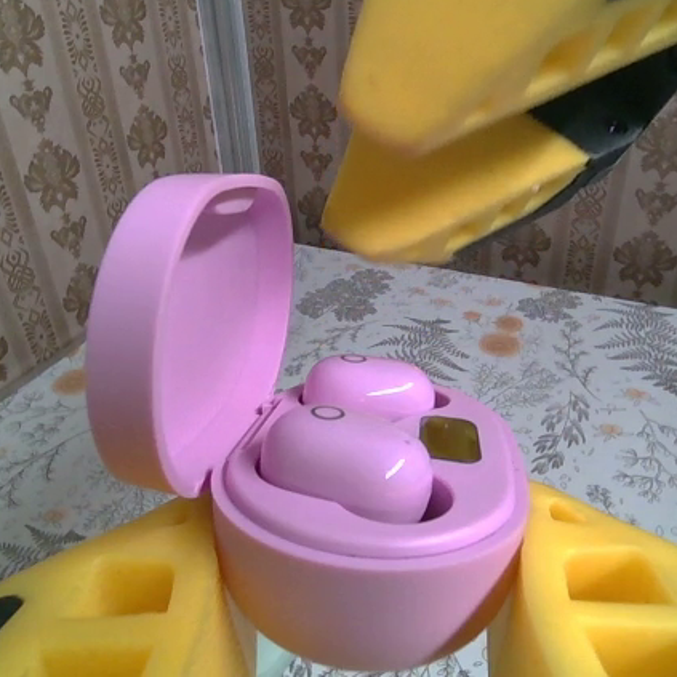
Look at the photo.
The pink earbud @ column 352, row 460 is the destination. Which way should the lid be pushed: left or right?
A. left B. right
B

Relative position in the image: is the pink charging case @ column 348, row 589 right or left of the lid?
A. left B. right
B

To get to the pink charging case @ column 348, row 589, does the lid need to travel up or down in the frame?
A. down B. up
A

